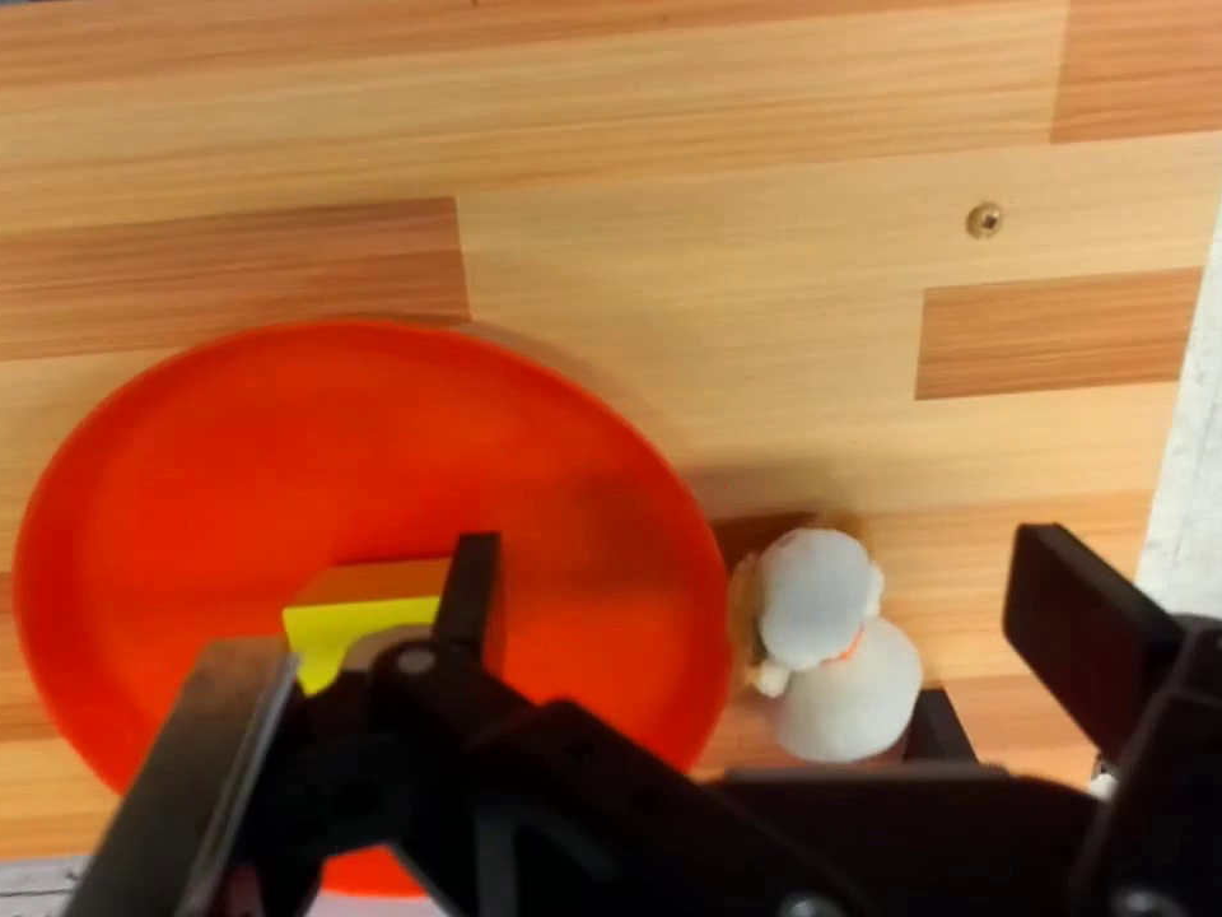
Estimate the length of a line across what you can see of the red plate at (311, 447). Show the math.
Physical size ≈ 18.0 cm
Edge pixels: (14, 565), (712, 537)
Size in the image = √((712 − 14)² + (565 − 537)²) = 699 px
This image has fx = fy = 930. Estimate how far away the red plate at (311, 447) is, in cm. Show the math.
Depth = focal length × physical size ÷ size in the image = 930 × 18.0 ÷ 699 = 23.9 cm
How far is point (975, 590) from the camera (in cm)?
26.8
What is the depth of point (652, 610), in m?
0.26
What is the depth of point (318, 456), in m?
0.24
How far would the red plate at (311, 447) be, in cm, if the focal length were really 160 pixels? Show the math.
Depth = focal length × physical size ÷ size in the image = 160 × 18.0 ÷ 699 = 4.1 cm
